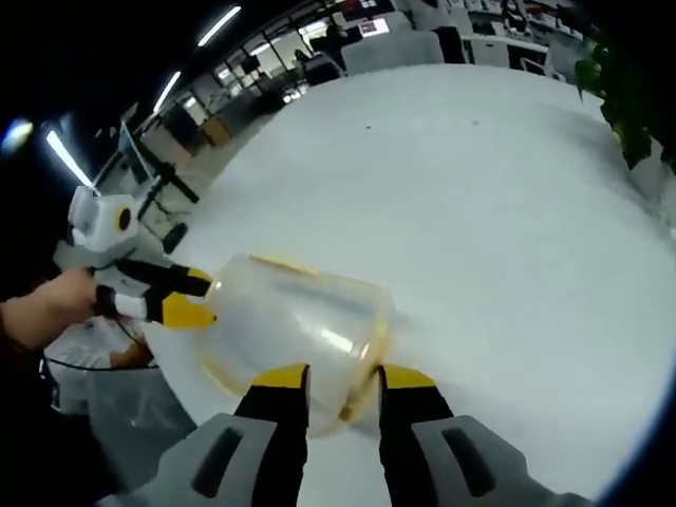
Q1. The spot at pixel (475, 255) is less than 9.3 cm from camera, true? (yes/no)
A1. no

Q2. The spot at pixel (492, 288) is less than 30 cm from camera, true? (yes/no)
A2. yes

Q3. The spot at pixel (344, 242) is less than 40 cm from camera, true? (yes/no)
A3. yes

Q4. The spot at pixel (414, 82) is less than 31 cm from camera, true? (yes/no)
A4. no

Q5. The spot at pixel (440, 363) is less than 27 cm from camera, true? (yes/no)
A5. yes

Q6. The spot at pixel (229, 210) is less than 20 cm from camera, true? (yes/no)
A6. no

